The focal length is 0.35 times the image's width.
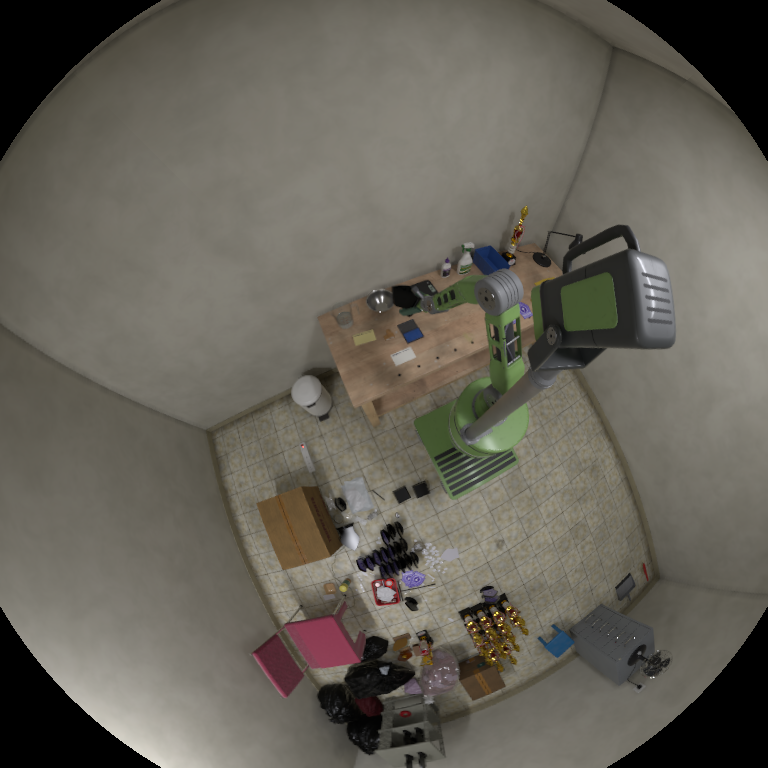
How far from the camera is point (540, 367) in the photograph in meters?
0.389

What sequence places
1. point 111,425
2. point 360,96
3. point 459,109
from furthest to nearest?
1. point 111,425
2. point 459,109
3. point 360,96

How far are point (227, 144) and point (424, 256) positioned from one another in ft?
4.289

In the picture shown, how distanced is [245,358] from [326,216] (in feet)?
3.660

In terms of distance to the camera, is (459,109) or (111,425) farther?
(111,425)

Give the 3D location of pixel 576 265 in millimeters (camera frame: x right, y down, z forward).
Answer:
(1620, -997, 1687)

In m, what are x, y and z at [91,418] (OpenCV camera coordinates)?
(-1.782, 0.210, 0.910)

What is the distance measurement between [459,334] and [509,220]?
968 mm

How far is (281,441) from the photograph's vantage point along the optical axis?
7.342 ft

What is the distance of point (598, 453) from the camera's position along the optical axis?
6.352ft

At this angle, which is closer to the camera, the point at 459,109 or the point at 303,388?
the point at 459,109

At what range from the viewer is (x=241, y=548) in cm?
185.7

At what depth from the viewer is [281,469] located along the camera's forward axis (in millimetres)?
2146

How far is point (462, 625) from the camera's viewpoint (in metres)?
1.529

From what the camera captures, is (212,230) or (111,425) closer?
(212,230)

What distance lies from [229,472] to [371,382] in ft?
5.836

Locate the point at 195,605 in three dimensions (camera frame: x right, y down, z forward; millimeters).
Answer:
(-1234, 1450, 999)

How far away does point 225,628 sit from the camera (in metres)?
1.073

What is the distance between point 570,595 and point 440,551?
1448 millimetres

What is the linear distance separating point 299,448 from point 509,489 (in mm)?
1828

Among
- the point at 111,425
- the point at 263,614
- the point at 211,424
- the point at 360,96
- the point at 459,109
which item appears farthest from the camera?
the point at 211,424

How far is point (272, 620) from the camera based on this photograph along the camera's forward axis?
5.120ft

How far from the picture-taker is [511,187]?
1.225 m
